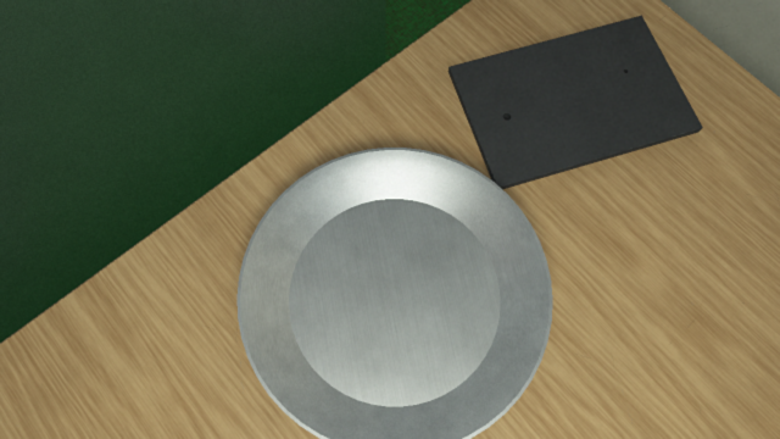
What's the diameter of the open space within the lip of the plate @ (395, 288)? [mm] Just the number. 252
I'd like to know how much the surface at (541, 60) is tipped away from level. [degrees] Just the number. 0
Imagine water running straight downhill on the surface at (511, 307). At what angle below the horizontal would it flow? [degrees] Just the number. 36
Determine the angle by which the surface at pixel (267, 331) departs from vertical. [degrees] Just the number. 53
